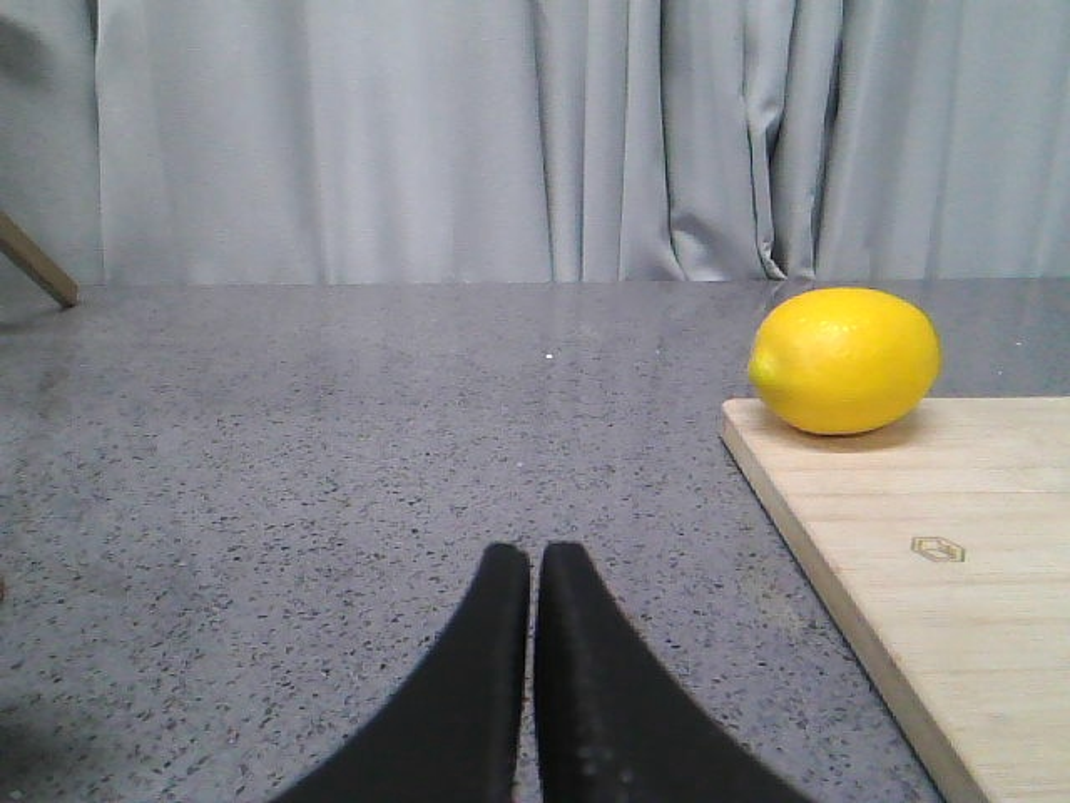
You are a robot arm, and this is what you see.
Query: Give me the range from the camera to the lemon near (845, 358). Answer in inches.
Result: Around 13.4 inches.
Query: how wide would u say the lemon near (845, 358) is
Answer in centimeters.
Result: Around 8.1 centimeters.
